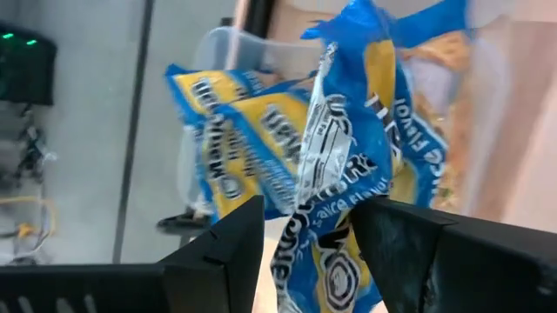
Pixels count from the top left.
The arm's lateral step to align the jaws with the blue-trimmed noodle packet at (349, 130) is 1.3 centimetres right.
